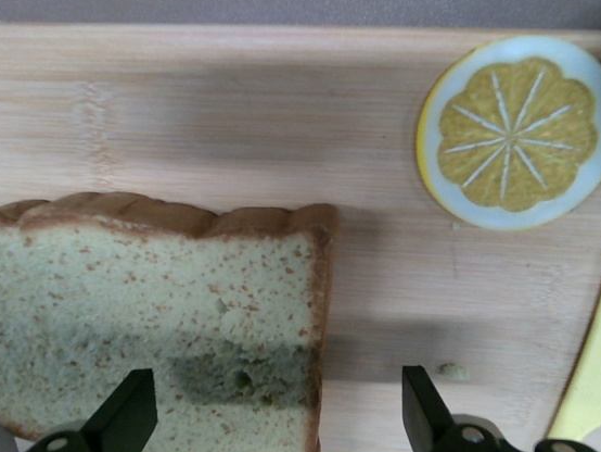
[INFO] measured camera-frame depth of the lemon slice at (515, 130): 12.4cm.
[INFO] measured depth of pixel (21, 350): 16.1cm.
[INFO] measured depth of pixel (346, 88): 12.8cm.
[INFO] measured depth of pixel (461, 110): 12.3cm.
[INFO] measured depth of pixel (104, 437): 11.5cm.
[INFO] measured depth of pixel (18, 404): 17.3cm.
